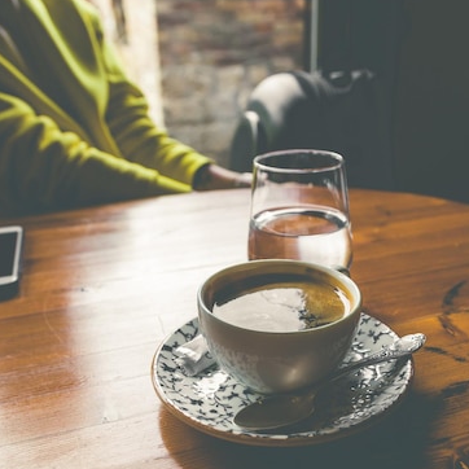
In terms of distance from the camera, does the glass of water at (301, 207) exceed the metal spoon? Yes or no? Yes
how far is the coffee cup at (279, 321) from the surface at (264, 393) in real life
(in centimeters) 4.4 centimetres
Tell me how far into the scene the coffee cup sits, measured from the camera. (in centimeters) 51.6 centimetres
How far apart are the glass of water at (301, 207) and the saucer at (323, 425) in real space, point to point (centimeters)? 19.6 centimetres
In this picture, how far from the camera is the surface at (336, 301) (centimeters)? 53.0 centimetres
